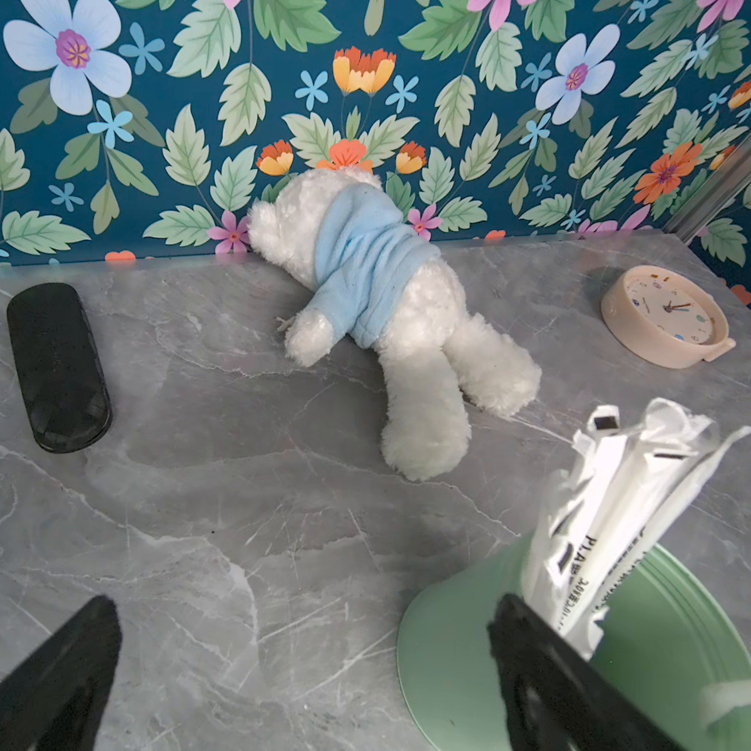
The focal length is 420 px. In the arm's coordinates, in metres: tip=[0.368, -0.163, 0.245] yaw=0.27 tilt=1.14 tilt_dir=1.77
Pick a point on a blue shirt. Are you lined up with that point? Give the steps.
Blue shirt: pixel (382, 294)
Spot straight below the gripper: (261, 690)
Offset right in the image: about 0.079 m
Offset up in the image: about 0.254 m
Image right, in the arm's axes = (cos(yaw), sin(yaw)) = (cos(0.27), sin(0.27)) = (0.964, 0.267)
Image up, in the arm's axes = (-sin(yaw), cos(yaw)) = (-0.267, 0.964)
Move = offset right * image right + offset up * image up = 0.079 * (0.964, 0.267) + 0.254 * (-0.267, 0.964) = (0.008, 0.266) m
Target = tip + move = (0.368, -0.163) + (0.008, 0.266) = (0.376, 0.103) m
Length of the move = sqrt(0.008^2 + 0.266^2) = 0.266 m
Lined up (within 0.02 m)? 0.266 >= 0.02, so no
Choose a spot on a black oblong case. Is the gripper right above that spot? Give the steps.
Black oblong case: pixel (56, 364)
Spot straight below the gripper: (261, 690)
Offset right in the image: about -0.185 m
Offset up in the image: about 0.202 m
Image right, in the arm's axes = (cos(yaw), sin(yaw)) = (cos(0.27), sin(0.27)) = (0.964, 0.267)
Image up, in the arm's axes = (-sin(yaw), cos(yaw)) = (-0.267, 0.964)
Move = offset right * image right + offset up * image up = -0.185 * (0.964, 0.267) + 0.202 * (-0.267, 0.964) = (-0.232, 0.145) m
Target = tip + move = (0.368, -0.163) + (-0.232, 0.145) = (0.136, -0.018) m
Length of the move = sqrt((-0.232)^2 + 0.145^2) = 0.274 m
Lined up (within 0.02 m)? 0.274 >= 0.02, so no
